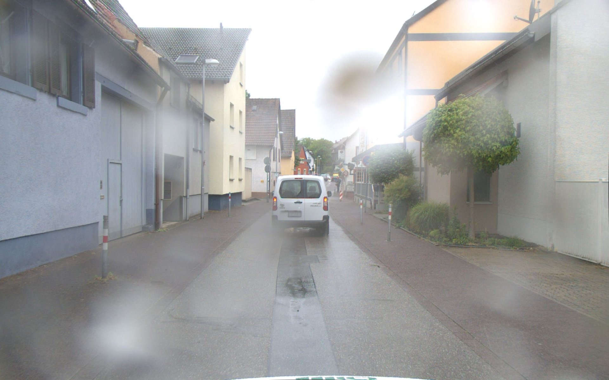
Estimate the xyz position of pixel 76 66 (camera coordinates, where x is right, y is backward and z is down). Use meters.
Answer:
(-4.62, -10.17, -2.28)

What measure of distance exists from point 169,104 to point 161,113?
0.86 meters

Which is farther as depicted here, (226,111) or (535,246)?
(226,111)

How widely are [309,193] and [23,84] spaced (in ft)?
28.1

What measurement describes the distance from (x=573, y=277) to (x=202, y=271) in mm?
6353

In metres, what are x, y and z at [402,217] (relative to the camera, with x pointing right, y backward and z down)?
(3.53, -19.36, 1.08)

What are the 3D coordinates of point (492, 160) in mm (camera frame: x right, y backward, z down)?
(4746, -13290, -660)

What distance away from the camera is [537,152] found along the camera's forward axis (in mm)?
13537

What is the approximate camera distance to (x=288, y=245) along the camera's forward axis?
49.3 ft

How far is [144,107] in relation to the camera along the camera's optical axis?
48.3ft

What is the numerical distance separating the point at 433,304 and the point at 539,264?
437cm

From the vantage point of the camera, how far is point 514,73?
49.6 ft

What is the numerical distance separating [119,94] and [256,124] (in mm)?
40267

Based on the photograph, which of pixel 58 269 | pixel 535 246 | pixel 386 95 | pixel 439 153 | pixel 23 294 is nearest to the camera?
pixel 23 294

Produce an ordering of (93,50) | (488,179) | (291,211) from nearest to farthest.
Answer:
1. (93,50)
2. (291,211)
3. (488,179)

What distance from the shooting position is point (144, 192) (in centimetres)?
1549

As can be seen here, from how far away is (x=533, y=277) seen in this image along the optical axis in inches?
341

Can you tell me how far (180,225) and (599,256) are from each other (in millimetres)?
13290

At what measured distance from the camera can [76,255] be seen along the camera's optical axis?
10.0 meters

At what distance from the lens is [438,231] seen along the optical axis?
49.6ft

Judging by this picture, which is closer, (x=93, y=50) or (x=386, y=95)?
(x=93, y=50)

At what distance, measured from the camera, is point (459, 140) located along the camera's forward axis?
13356 mm

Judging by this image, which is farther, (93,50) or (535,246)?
(535,246)
